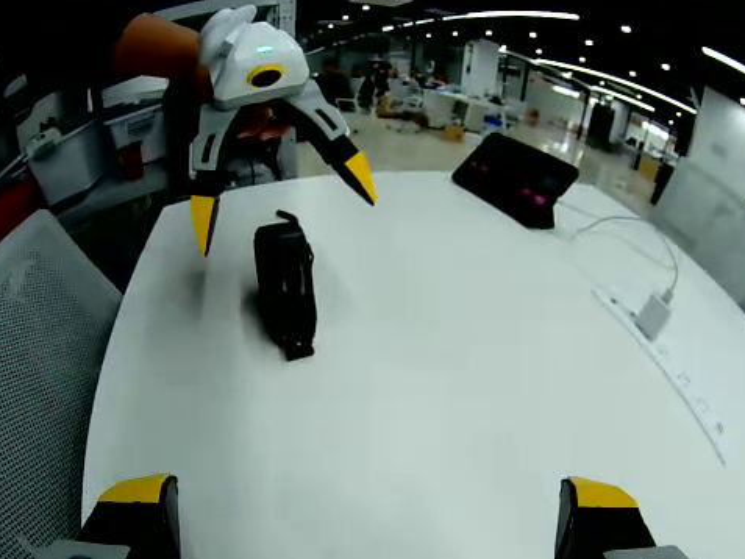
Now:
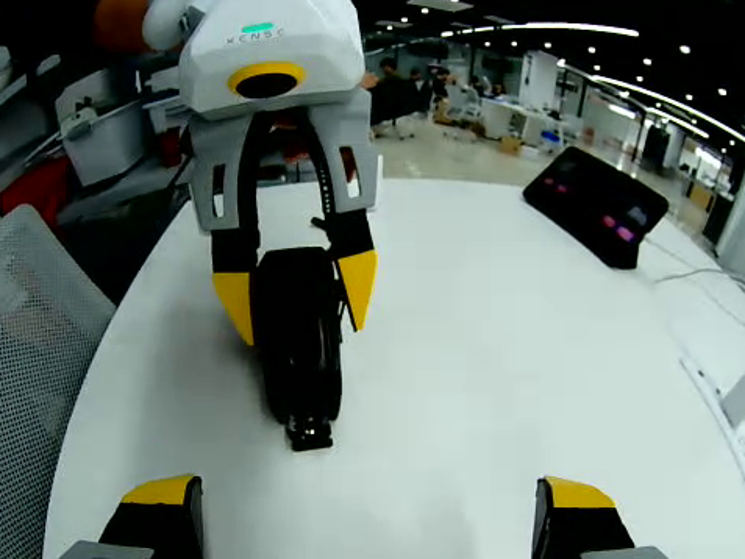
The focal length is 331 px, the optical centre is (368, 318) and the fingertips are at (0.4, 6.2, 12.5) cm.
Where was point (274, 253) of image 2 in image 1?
[263, 227]
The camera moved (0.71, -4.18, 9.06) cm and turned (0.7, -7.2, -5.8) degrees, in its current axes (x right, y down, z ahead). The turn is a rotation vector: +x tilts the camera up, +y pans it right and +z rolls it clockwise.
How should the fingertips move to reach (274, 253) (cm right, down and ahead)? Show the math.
In image 1: (263, 227)
Lens distortion: too large to triangulate
Depth by eye ≈ 17.8 cm
Right of the camera ≈ -5.3 cm
Down from the camera ≈ -3.6 cm
Offset = (right, down, depth) − fingertips = (-5.3, -3.6, 17.8) − (0.4, 6.2, 12.5) = (-5.7, -9.8, 5.3) cm
Between the fingers? no
